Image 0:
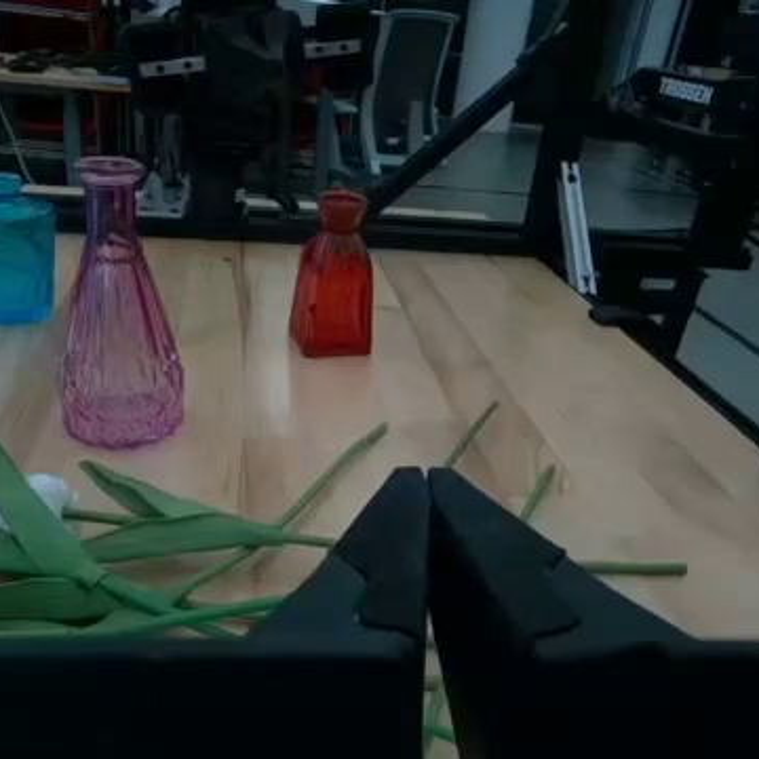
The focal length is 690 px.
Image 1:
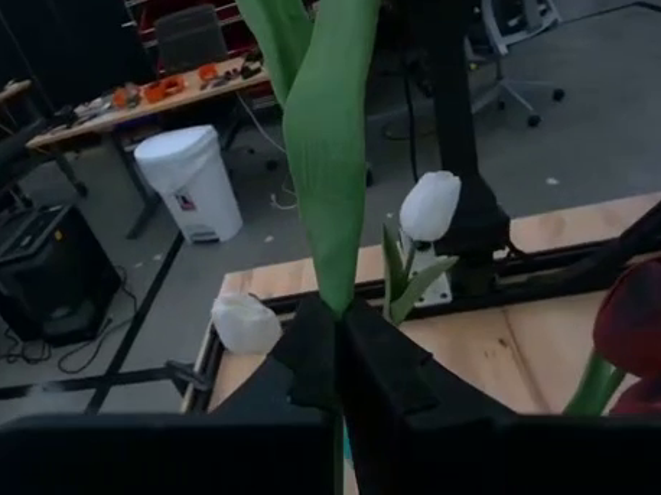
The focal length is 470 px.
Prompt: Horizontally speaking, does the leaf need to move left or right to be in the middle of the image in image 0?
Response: right

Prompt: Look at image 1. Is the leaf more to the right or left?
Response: right

